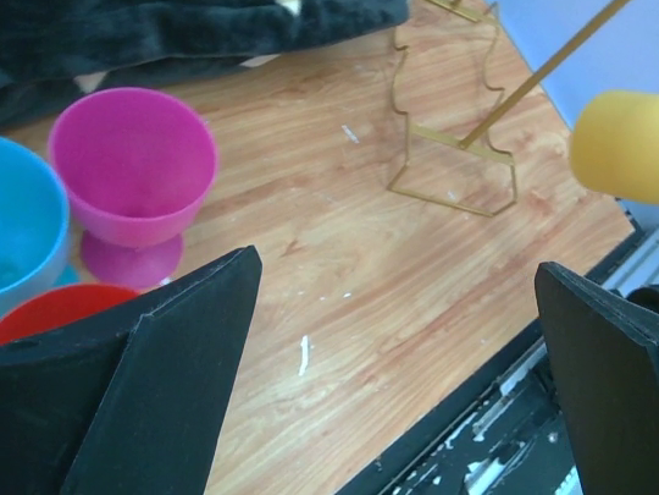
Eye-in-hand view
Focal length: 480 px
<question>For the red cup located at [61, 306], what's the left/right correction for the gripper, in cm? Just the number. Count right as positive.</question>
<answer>-16.5</answer>
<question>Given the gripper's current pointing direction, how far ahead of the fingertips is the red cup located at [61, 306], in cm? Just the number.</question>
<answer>2.5</answer>
